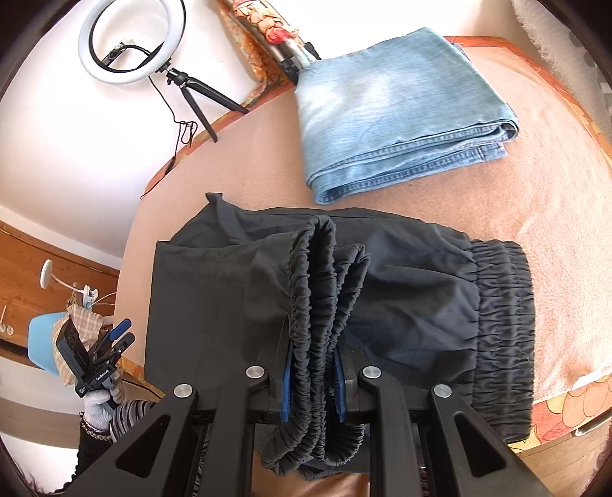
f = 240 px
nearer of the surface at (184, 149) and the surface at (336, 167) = The surface at (336, 167)
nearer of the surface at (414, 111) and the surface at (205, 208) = The surface at (414, 111)
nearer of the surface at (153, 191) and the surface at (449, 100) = The surface at (449, 100)
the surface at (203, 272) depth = 30 centimetres
